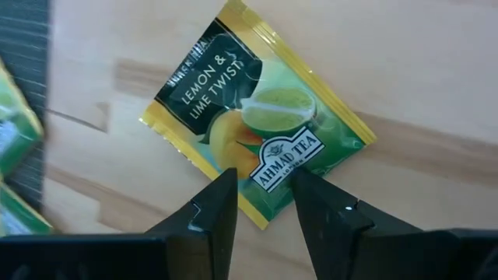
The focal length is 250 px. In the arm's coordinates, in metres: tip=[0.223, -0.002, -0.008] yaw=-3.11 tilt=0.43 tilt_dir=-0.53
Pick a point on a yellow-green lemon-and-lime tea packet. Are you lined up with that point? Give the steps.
Yellow-green lemon-and-lime tea packet: pixel (256, 132)
Going straight down, the gripper lands at: (271, 183)
Offset right in the picture ≈ -0.005 m
Offset up in the picture ≈ 0.022 m
Picture right, in the arm's axes = (cos(yaw), sin(yaw)) = (cos(-3.11), sin(-3.11)) = (-1.000, -0.032)
Picture up, in the arm's axes = (-sin(yaw), cos(yaw)) = (0.032, -1.000)
Move = offset right × picture right + offset up × picture up = -0.005 × (-1.000, -0.032) + 0.022 × (0.032, -1.000) = (0.006, -0.022) m
New position = tip + move = (0.223, -0.002) + (0.006, -0.022) = (0.229, -0.024) m
Length of the move = √(0.006² + (-0.022)²) = 0.023 m
Lined up (within 0.02 m)? 0.023 ≥ 0.02, so no
